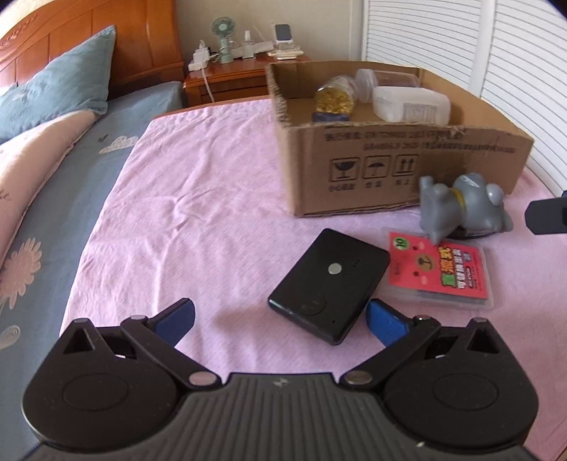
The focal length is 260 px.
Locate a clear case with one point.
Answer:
[439, 271]

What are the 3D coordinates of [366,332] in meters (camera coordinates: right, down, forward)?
(0.050, 0.054, 0.139)

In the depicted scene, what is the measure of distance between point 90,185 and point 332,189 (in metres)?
0.472

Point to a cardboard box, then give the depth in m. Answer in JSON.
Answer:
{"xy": [407, 170], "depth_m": 0.174}

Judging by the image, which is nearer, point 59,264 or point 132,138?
point 59,264

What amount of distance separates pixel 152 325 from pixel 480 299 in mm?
191

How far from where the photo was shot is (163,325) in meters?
0.103

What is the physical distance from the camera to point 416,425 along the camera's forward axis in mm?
39

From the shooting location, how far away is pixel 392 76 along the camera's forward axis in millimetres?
302

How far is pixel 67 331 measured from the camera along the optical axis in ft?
0.224

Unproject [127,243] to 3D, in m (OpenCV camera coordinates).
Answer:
(-0.129, 0.005, 0.197)

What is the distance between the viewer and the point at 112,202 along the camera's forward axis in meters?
0.235

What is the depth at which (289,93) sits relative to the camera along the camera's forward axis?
1.124ft

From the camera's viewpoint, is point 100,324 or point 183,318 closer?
point 183,318

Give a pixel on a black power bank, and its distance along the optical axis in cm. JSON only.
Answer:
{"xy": [327, 283], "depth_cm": 14.5}

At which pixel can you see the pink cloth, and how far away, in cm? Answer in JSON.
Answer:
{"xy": [184, 212], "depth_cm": 21.6}

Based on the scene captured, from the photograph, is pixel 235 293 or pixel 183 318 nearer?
pixel 183 318

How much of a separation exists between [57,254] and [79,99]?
64.6 cm

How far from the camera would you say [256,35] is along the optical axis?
934mm

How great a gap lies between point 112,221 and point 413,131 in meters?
0.264

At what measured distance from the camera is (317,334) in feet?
0.440
